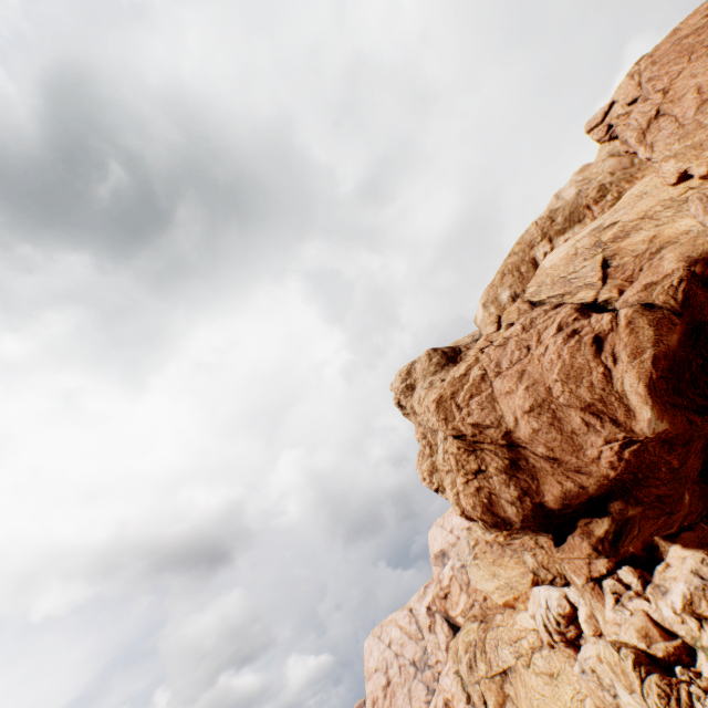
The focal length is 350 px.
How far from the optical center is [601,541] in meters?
22.5

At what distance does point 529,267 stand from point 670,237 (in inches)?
471

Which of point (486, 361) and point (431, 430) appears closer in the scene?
point (486, 361)

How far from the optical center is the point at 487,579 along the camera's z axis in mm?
72500

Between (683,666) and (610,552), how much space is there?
32805 mm

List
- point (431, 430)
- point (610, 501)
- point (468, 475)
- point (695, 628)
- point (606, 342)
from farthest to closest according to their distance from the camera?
point (695, 628), point (431, 430), point (468, 475), point (610, 501), point (606, 342)

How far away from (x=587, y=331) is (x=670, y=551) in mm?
47011

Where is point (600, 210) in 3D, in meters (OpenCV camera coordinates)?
(21.61, -12.58, 31.08)

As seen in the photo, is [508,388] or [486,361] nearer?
[508,388]

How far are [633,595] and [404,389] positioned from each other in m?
40.3

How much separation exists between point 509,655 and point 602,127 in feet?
269

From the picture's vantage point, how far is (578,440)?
2089 cm

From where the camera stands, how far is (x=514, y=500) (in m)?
24.3

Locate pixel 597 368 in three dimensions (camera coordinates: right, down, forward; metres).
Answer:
(13.84, 0.85, 20.08)

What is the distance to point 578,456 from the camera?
21.1 meters

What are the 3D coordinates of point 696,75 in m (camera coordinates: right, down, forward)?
(21.57, -17.52, 22.30)

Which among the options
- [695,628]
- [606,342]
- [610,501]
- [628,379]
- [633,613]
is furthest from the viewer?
[633,613]

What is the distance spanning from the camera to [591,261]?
2598 centimetres

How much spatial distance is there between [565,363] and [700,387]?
6388mm

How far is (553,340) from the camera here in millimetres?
22250

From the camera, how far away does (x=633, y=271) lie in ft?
75.9

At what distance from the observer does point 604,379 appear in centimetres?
1981

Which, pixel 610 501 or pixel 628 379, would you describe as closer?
pixel 628 379
